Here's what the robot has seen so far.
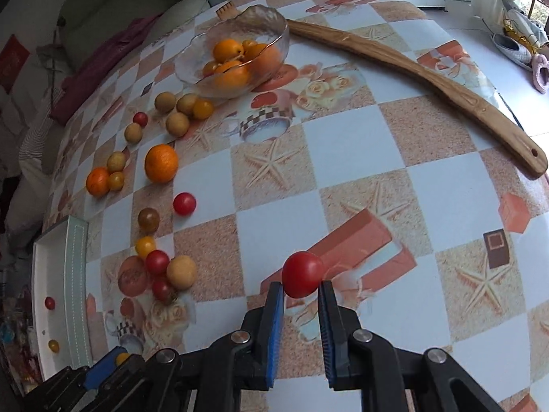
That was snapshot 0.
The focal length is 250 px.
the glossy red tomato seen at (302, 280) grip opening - 2cm
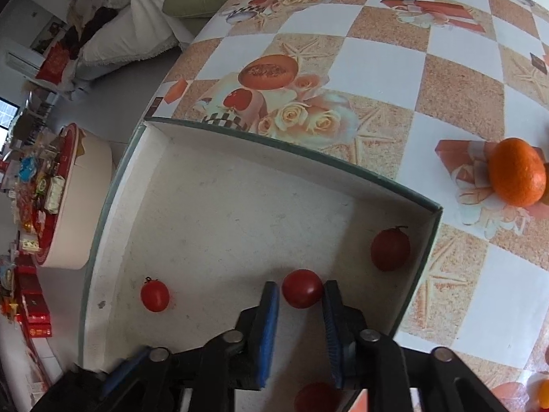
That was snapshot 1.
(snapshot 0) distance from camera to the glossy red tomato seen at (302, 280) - 11cm
